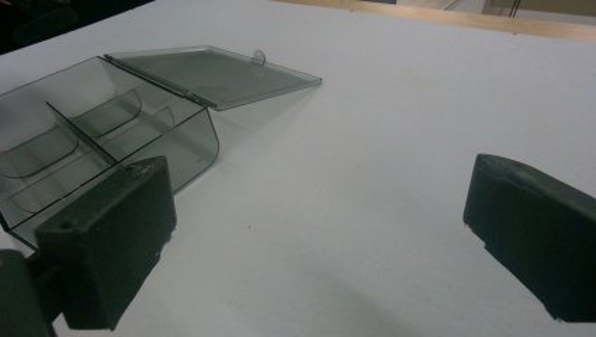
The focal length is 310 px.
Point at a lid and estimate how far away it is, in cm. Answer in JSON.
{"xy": [224, 80], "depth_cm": 31.8}
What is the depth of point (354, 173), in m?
0.206
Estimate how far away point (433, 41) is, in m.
0.334
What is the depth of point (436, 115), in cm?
24.1
